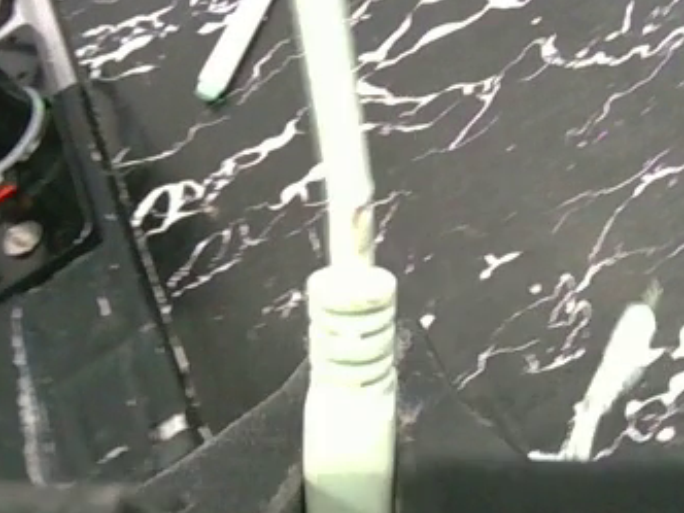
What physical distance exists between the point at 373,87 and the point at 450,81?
38 mm

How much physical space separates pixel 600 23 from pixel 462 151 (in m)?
0.084

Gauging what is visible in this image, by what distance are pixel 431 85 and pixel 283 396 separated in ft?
1.027

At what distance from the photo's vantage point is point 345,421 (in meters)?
0.097

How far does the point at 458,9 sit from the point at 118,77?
19.9cm

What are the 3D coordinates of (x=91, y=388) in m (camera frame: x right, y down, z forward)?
(-0.107, 0.057, 0.398)

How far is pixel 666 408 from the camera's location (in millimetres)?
285

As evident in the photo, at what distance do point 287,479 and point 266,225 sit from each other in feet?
1.052

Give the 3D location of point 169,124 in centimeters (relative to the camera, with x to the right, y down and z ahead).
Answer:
(-8.7, -6.7, 46.3)

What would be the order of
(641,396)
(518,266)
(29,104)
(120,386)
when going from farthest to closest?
1. (29,104)
2. (120,386)
3. (518,266)
4. (641,396)

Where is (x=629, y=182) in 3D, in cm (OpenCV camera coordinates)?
(11.0, -2.8, 33.3)

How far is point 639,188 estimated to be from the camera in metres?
0.330

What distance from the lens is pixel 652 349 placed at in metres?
0.297

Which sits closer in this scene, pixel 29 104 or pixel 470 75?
pixel 470 75

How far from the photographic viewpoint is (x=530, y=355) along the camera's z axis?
0.315 meters

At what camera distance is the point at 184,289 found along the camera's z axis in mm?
401

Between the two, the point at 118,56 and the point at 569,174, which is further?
the point at 118,56

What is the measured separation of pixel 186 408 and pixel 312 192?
0.107 meters

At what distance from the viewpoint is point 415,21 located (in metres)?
0.427

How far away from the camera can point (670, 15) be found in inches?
14.34

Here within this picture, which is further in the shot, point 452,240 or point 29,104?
point 29,104

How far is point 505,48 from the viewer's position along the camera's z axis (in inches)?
15.55

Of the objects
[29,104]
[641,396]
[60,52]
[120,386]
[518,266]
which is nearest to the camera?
[641,396]
